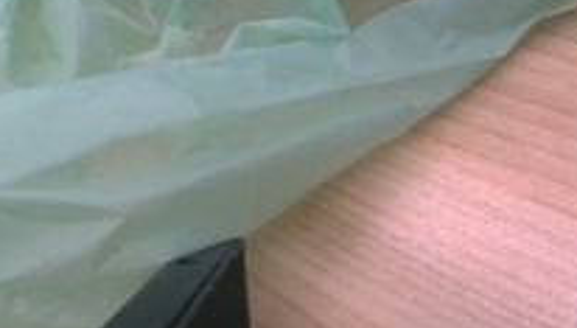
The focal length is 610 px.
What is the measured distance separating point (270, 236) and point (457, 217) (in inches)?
1.82

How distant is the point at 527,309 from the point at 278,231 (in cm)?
6.2

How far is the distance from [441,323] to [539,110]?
0.06m

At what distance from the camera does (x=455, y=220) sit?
144 millimetres

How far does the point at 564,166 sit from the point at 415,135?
38mm

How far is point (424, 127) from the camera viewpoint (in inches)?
6.07

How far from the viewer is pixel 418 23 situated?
0.475ft

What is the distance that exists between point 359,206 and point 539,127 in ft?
0.17

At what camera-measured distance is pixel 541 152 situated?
147mm

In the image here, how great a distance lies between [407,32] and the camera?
14.4 centimetres

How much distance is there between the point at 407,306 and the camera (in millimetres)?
136

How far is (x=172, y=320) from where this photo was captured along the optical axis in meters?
0.07

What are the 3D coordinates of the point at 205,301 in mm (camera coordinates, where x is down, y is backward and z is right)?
(18, -82, -11)

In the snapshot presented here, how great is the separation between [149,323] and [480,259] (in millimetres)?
87

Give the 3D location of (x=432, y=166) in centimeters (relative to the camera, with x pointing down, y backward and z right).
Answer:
(0.1, -14.8, 3.6)

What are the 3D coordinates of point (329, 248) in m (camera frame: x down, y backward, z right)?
(0.021, -0.149, 0.010)

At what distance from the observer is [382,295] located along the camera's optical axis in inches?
5.47

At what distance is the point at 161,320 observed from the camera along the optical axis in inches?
2.97
